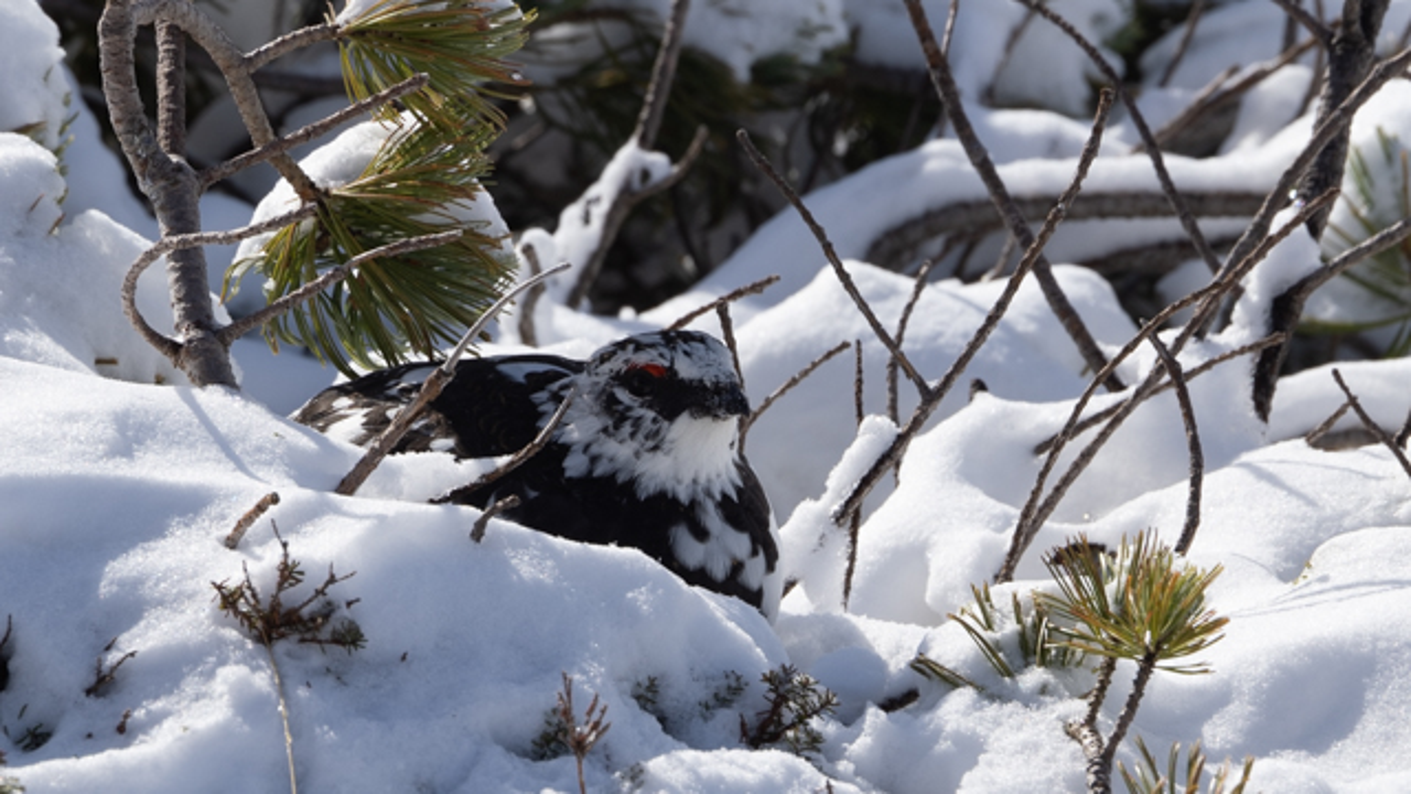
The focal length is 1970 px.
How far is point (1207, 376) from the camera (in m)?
1.26
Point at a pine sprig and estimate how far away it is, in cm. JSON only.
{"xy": [391, 283], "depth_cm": 104.1}
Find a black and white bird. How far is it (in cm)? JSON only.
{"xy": [598, 451], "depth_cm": 112.8}
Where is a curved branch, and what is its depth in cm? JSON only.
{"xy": [836, 265], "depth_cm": 106.7}
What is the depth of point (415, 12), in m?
1.00
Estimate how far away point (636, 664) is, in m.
0.84
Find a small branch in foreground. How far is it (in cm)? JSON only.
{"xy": [984, 327], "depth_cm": 100.2}
